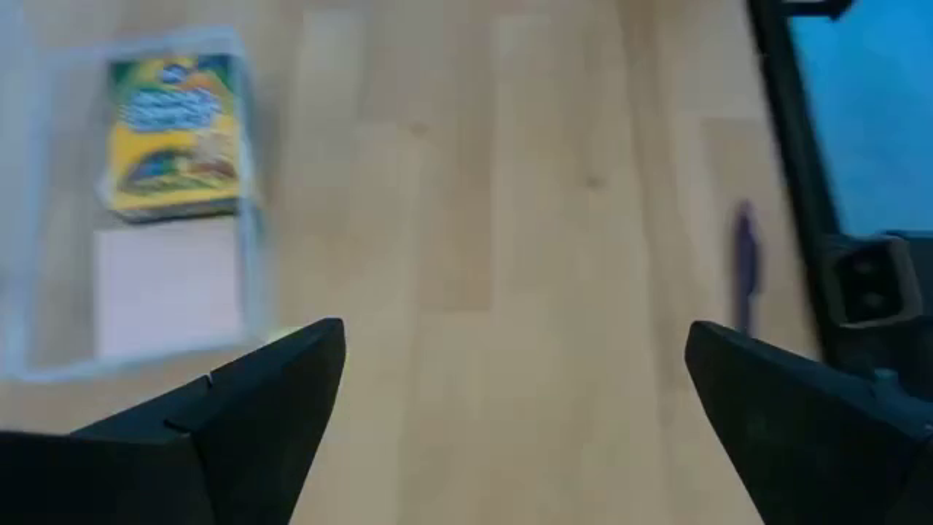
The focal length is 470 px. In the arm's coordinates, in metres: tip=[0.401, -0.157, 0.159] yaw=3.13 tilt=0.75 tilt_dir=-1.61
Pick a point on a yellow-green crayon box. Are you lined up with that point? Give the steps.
Yellow-green crayon box: pixel (177, 140)
Going straight down, the gripper lands at: (484, 417)
Gap right in the picture ≈ -0.178 m
Gap up in the picture ≈ 0.147 m
Picture right, in the arm's axes = (cos(yaw), sin(yaw)) = (cos(3.13), sin(3.13)) = (-1.000, 0.012)
Picture up, in the arm's axes = (-sin(yaw), cos(yaw)) = (-0.012, -1.000)
Move = gap right × picture right + gap up × picture up = -0.178 × (-1.000, 0.012) + 0.147 × (-0.012, -1.000) = (0.176, -0.149) m
Target = tip + move = (0.401, -0.157) + (0.176, -0.149) = (0.577, -0.306) m
Length of the move = √(0.176² + (-0.149)²) = 0.231 m
Lined up (within 0.02 m)? 0.231 ≥ 0.02, so no
